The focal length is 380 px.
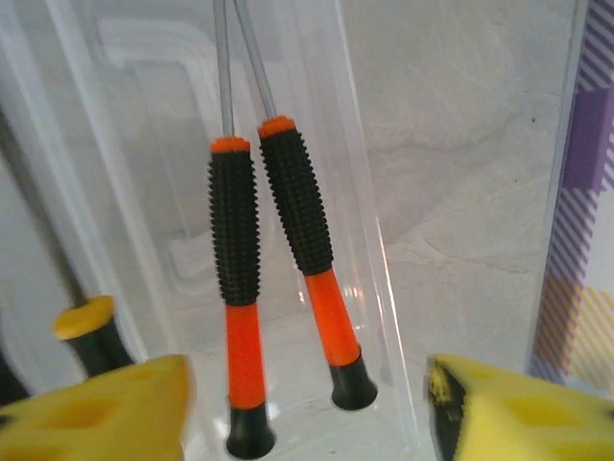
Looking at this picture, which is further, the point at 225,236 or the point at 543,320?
the point at 543,320

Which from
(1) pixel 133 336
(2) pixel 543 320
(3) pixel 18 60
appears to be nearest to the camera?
(3) pixel 18 60

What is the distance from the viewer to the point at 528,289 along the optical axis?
306 mm

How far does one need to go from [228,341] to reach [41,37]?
173 mm

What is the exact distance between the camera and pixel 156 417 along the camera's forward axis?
0.075 m

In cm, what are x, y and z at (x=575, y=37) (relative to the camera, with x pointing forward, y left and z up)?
(28.2, -20.6, 14.6)

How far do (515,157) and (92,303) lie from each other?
289 millimetres

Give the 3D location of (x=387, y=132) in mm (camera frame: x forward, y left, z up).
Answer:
(242, -54, 64)

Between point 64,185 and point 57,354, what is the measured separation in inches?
3.69

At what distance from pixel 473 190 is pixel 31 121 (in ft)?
0.892

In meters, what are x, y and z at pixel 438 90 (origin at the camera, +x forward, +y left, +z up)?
(0.248, -0.090, 0.093)

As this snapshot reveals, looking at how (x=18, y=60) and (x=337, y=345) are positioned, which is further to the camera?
(x=18, y=60)

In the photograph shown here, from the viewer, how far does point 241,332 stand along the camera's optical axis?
0.360 feet

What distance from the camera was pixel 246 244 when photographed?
4.13 inches

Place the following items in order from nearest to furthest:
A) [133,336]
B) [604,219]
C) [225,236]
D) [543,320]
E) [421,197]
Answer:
[225,236] < [133,336] < [421,197] < [604,219] < [543,320]

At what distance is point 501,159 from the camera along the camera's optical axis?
27.4cm

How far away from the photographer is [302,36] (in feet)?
0.704

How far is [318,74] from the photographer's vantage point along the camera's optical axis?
0.727 feet

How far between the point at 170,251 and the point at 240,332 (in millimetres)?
120

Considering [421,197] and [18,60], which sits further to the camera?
[421,197]

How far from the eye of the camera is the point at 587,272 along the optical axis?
1.129 feet

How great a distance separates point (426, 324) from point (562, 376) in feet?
0.652

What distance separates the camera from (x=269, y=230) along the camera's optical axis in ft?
0.754
